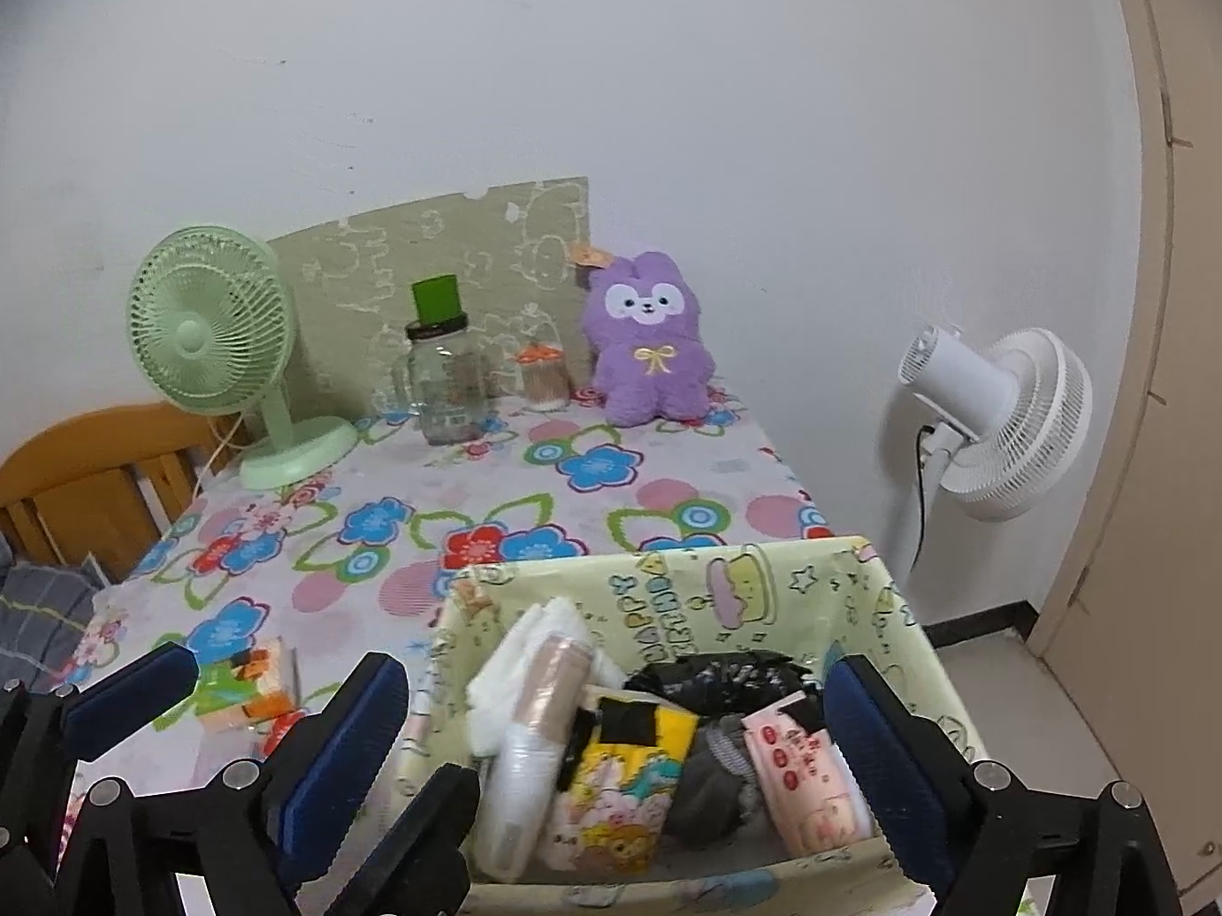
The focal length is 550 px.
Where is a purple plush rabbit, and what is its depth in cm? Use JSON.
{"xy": [650, 345], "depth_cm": 57.3}
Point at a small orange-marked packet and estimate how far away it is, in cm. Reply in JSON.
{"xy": [252, 685], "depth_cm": 27.2}
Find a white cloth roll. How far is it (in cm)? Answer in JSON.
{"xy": [530, 683], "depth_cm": 18.0}
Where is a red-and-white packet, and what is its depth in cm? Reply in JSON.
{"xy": [805, 778], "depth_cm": 18.5}
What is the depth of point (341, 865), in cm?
20.3
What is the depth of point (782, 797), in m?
0.186
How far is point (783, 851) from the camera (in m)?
0.197
